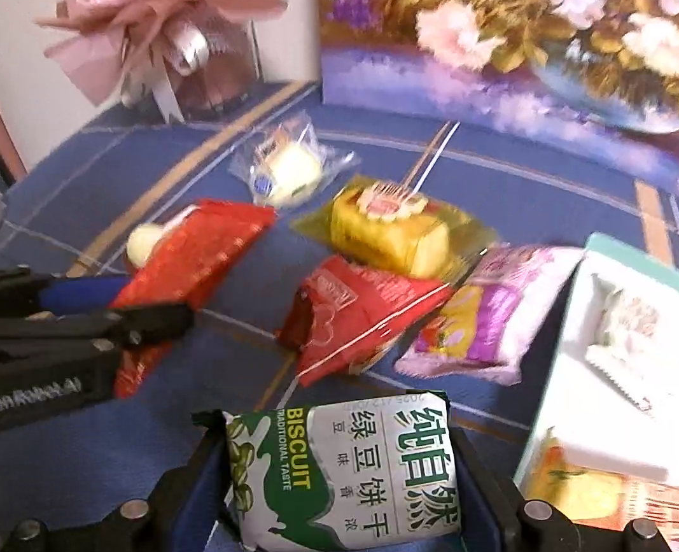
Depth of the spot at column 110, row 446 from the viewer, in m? approximately 0.17 m
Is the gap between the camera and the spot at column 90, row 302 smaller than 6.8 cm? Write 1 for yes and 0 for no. 0
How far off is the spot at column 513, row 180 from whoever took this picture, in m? approximately 0.30 m
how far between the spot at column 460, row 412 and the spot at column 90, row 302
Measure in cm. approximately 19 cm
